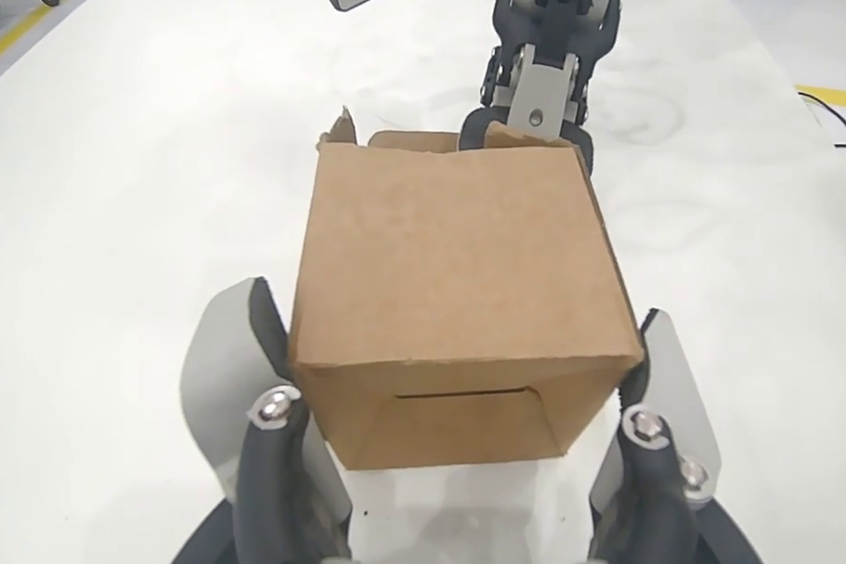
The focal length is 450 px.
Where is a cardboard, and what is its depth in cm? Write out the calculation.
Location: (463, 322)
Edges: (297, 285), (632, 316)
Apparent size = √((632 − 297)² + (316 − 285)²) = 336 px
True size ≈ 7.8 cm
Distance = focal length × true size / apparent size = 450 × 7.8 / 336 = 10.4 cm
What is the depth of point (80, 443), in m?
0.159
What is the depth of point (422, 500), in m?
0.154
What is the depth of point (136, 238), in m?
0.216
